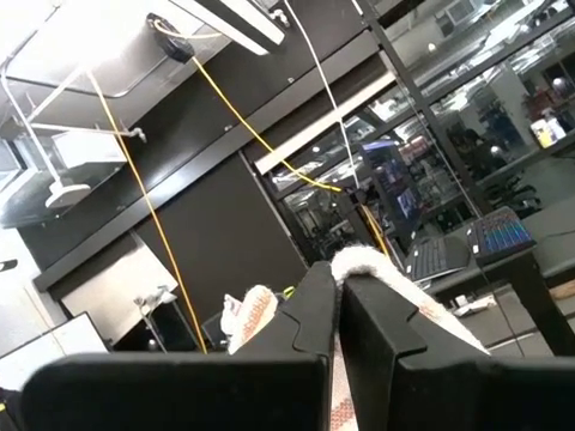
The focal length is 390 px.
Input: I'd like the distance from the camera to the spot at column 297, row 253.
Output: Roughly 3.01 metres.
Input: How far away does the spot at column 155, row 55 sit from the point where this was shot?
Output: Roughly 2.64 metres.
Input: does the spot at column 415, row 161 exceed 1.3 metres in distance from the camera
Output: Yes.
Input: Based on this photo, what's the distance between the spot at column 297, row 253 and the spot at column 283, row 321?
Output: Roughly 2.95 metres.
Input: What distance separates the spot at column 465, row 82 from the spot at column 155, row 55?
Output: Roughly 2.34 metres.
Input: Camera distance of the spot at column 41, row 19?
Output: Roughly 1.90 metres.
